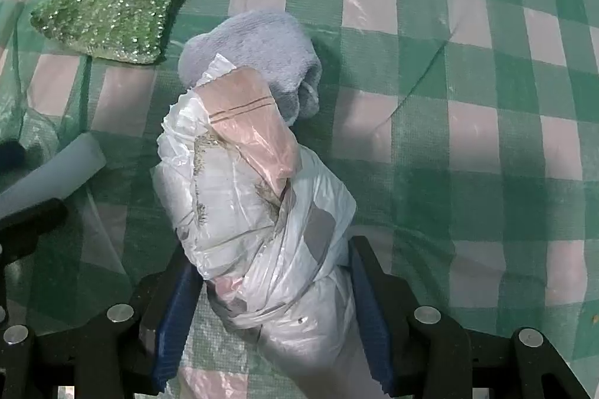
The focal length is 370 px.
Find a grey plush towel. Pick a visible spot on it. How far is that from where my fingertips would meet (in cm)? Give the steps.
Where the fingertips would meet: at (276, 254), depth ~ 12.9 cm
Grey plush towel: at (267, 42), depth ~ 14.4 cm
Forward = object depth - fingertip depth = 14.4 - 12.9 = 1.5 cm
Right of the fingertips ~ -0.4 cm
Down from the fingertips ~ -8.2 cm
Total distance = sqrt(forward**2 + right**2 + down**2) = sqrt(1.5**2 + (-0.4)**2 + (-8.2)**2) = 8.3 cm
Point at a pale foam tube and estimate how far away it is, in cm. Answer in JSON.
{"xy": [81, 159], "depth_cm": 15.1}
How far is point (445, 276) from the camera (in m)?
0.145
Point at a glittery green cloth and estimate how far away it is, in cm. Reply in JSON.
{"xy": [107, 9], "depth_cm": 17.0}
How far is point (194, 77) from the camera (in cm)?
14.5
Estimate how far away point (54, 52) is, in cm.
17.4
